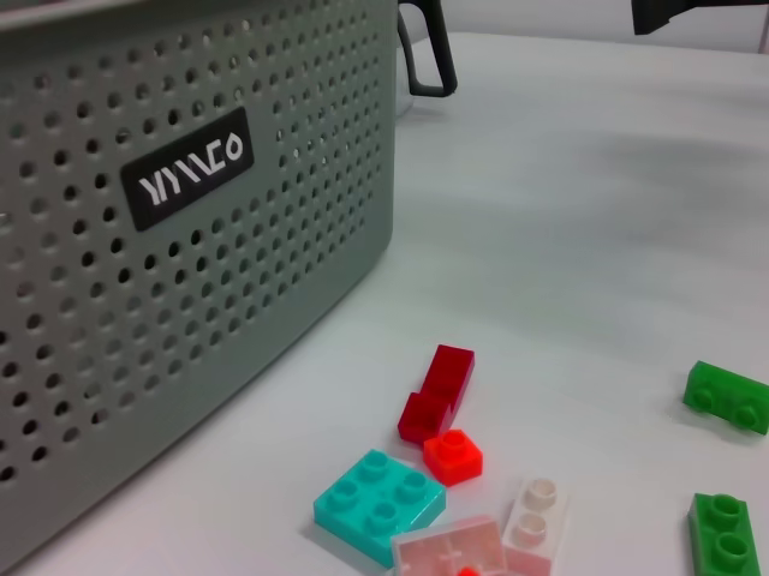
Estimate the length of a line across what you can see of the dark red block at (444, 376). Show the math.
True size ≈ 1.6 cm
Edge pixels: (429, 370), (466, 385)
Apparent size = √((466 - 429)² + (385 - 370)²) = 40 px
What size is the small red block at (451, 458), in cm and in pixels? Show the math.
True size ≈ 1.8 cm
Edge pixels: (429, 469), (476, 447)
Apparent size = √((476 - 429)² + (469 - 447)²) = 52 px
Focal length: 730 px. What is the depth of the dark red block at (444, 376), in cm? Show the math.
Depth = focal length · true size / apparent size = 730 · 1.6 / 40 = 29.2 cm
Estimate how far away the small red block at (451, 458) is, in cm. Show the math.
Depth = focal length · true size / apparent size = 730 · 1.8 / 52 = 25.3 cm
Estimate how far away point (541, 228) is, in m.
0.431
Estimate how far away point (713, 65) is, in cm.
75.3
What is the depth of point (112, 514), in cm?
24.7
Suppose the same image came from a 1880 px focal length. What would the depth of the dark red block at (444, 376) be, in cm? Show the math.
Depth = focal length · true size / apparent size = 1880 · 1.6 / 40 = 75.2 cm
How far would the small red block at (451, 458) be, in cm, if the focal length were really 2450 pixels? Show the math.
Depth = focal length · true size / apparent size = 2450 · 1.8 / 52 = 84.8 cm
